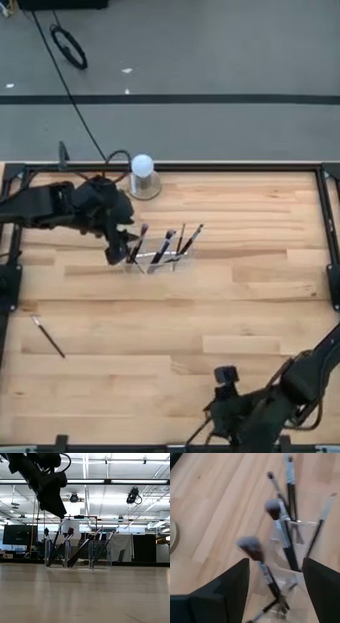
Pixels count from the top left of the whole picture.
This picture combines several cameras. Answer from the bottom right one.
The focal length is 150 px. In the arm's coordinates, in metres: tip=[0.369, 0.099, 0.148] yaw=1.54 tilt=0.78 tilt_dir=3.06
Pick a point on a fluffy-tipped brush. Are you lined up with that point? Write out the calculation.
Fluffy-tipped brush: at (252, 549)
Where the gripper would land if it went straight down: (269, 583)
Offset right in the picture ~ -0.019 m
Offset up in the picture ~ 0.023 m
Picture right, in the arm's axes = (cos(yaw), sin(yaw)) = (cos(1.54), sin(1.54)) = (0.031, 1.000)
Picture up, in the arm's axes = (-sin(yaw), cos(yaw)) = (-1.000, 0.031)
Move = offset right * picture right + offset up * picture up = -0.019 * (0.031, 1.000) + 0.023 * (-1.000, 0.031) = (-0.024, -0.018) m
Goal = tip + move = (0.369, 0.099) + (-0.024, -0.018) = (0.345, 0.081) m
Length of the move = sqrt((-0.024)**2 + (-0.018)**2) = 0.030 m
Lined up (within 0.02 m)? 0.030 >= 0.02, so no
